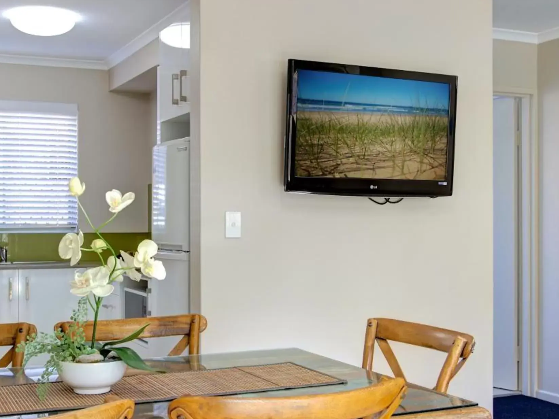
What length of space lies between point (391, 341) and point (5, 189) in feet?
11.8

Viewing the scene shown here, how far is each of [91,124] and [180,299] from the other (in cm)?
287

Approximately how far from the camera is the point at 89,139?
20.0 feet

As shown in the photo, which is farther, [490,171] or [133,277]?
[490,171]

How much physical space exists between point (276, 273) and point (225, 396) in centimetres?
172

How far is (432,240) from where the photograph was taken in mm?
4006

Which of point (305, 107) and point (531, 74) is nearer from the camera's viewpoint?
point (305, 107)

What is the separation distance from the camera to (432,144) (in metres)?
3.87

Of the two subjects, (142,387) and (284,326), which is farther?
(284,326)

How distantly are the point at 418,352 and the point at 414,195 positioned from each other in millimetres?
805

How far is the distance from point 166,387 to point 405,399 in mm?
611

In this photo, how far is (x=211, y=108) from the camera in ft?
11.2

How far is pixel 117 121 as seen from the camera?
6196 millimetres

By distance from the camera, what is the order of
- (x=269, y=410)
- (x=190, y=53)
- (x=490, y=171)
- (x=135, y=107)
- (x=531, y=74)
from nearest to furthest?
(x=269, y=410) → (x=190, y=53) → (x=490, y=171) → (x=531, y=74) → (x=135, y=107)

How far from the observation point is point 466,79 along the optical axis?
4.07m

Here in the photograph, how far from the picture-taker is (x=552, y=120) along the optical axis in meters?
5.21

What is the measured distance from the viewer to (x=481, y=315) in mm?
4123

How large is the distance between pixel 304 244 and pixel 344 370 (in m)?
1.39

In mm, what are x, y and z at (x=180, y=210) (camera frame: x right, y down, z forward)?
(-490, 3, 3758)

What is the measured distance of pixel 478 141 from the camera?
4.11 metres

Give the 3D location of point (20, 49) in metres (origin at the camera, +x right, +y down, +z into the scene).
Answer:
(-1.91, -1.18, 5.56)

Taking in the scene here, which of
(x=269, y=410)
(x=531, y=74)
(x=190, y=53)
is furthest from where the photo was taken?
(x=531, y=74)

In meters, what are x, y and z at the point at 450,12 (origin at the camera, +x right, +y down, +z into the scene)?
(0.87, -1.00, 4.03)
